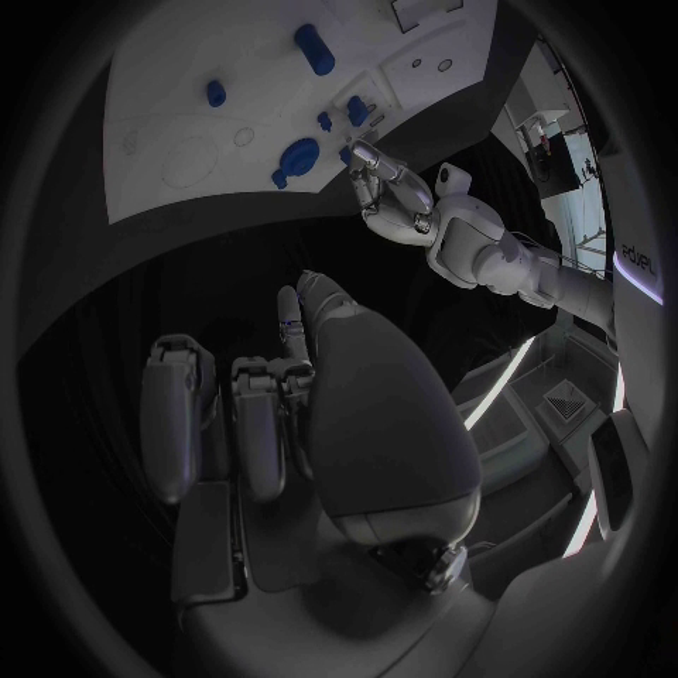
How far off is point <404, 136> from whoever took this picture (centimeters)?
That's 29.9 cm.
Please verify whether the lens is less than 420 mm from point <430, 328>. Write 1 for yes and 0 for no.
0
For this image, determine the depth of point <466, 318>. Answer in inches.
Roughly 40.7 in from the viewpoint.
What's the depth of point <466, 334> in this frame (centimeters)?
About 105.8 cm from the camera.
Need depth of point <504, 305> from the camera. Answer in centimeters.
The depth is 104.6 cm.
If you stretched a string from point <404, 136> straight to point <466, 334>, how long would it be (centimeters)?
Just about 108.6 cm.
